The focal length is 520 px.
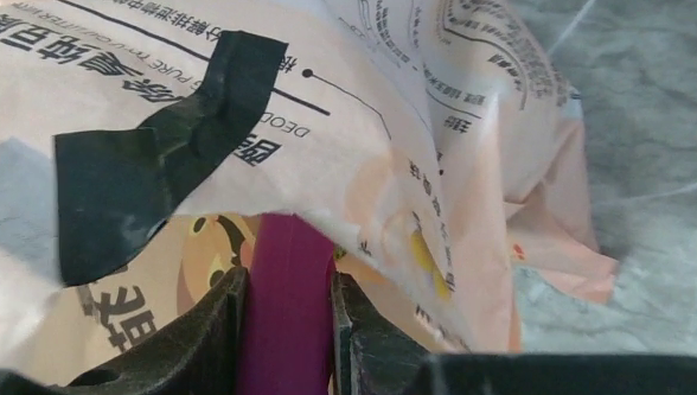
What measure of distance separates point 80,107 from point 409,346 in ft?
0.266

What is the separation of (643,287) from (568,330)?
3.8 centimetres

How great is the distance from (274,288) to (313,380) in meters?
0.025

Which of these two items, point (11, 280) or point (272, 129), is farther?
point (272, 129)

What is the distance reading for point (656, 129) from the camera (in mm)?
222

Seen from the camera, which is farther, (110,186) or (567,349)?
(567,349)

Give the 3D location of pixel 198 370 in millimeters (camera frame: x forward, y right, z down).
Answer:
(78, -24, 27)

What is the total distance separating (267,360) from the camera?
106mm

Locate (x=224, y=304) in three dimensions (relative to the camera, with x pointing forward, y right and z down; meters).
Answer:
(0.112, -0.028, 0.024)

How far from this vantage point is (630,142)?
228 millimetres

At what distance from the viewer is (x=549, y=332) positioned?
0.252m

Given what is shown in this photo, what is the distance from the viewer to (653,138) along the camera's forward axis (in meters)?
0.223

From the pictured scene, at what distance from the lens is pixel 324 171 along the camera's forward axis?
107 mm

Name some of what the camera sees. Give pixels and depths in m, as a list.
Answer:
- magenta scoop handle (282, 339): 0.110 m
- bag (38, 91): 0.105 m

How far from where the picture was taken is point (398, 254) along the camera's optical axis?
0.106 metres

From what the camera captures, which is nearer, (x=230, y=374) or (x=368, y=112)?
(x=230, y=374)

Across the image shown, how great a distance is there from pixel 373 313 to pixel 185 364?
0.045m

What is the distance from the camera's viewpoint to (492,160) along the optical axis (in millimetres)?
158
